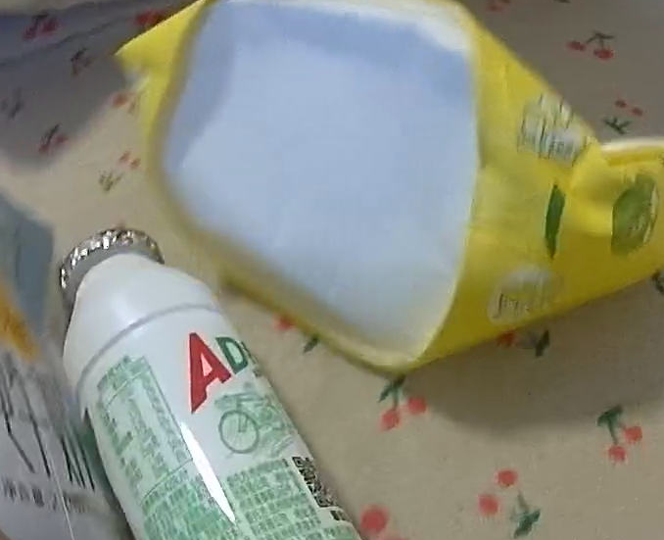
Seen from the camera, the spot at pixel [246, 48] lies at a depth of 13.2 centimeters.
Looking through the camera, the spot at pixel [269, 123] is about 13.4 centimeters away.
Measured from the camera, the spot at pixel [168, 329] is 12.5 centimeters away.
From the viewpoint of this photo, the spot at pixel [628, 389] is 13.2 centimeters away.
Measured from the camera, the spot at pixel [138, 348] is 12.3 centimeters away.
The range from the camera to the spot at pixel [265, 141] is 13.6 centimeters.
